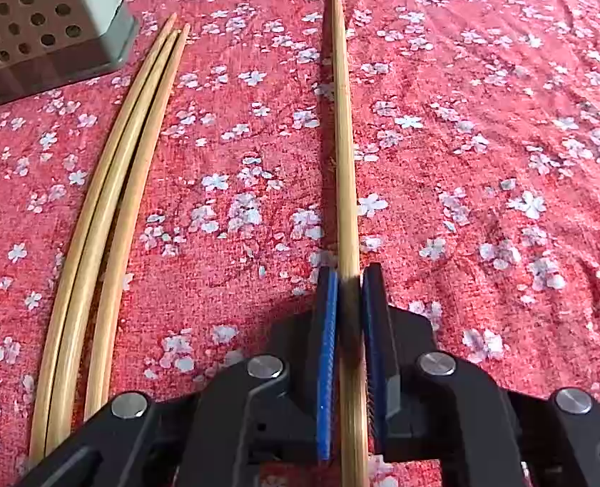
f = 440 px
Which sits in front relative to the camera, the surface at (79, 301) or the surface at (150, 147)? surface at (79, 301)
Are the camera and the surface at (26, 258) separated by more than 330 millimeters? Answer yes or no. no
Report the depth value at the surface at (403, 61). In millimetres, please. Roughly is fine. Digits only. 191
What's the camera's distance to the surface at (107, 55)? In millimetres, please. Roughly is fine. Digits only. 216
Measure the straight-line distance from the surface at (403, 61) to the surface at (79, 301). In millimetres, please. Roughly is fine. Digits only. 173
